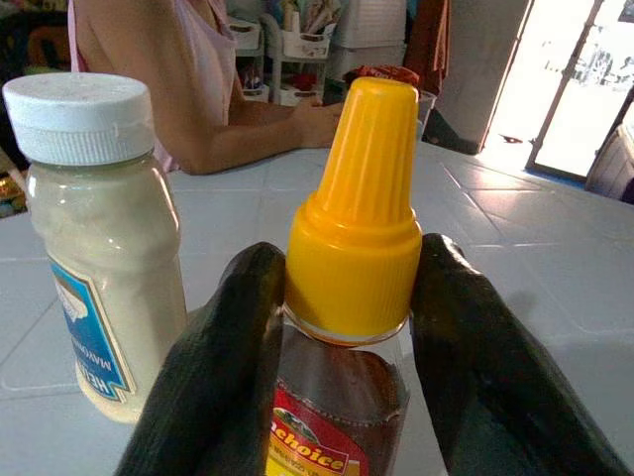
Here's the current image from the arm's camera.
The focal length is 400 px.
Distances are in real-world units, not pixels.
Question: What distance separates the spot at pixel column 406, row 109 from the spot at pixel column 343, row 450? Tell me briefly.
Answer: Around 2.9in.

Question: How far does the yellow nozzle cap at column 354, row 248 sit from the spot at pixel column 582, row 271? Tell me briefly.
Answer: About 14.1in apart.

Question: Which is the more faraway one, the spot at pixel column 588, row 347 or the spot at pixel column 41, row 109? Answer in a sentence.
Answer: I think the spot at pixel column 588, row 347.

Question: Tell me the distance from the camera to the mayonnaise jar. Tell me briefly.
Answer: 5.2in.

